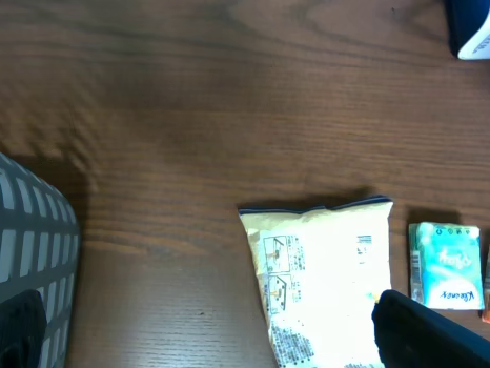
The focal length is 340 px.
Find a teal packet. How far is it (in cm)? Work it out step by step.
Pixel: (446, 273)
Edges: (445, 224), (447, 309)
Span in the image = √((447 − 445)² + (309 − 224)²) = 85 px
Real span ≈ 7.2 cm
Distance = focal length × real span / span in the image = 340 × 7.2 / 85 = 28.8 cm
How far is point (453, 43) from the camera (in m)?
0.354
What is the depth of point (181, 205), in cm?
32.9
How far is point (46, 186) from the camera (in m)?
0.260
